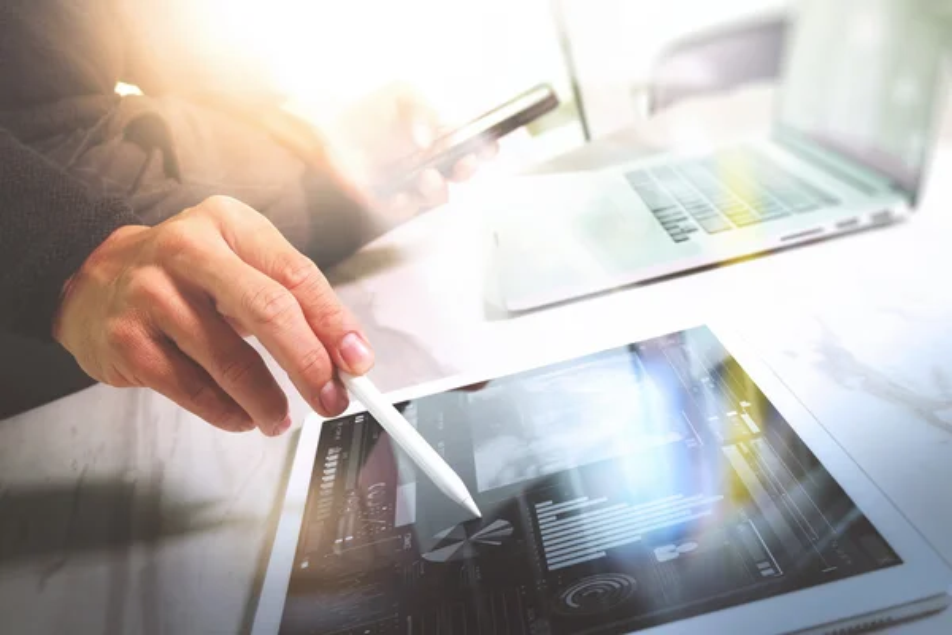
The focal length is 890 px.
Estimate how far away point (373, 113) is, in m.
1.105
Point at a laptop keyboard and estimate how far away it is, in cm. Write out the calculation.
Pixel: (724, 192)
Edges: (638, 194), (835, 197)
Span in pixels = √((835 - 638)² + (197 - 194)²) = 197 px
Real span ≈ 19.0 cm
Depth = focal length × real span / span in pixels = 890 × 19.0 / 197 = 85.8 cm
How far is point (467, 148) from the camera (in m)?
0.957
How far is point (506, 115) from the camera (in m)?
0.950
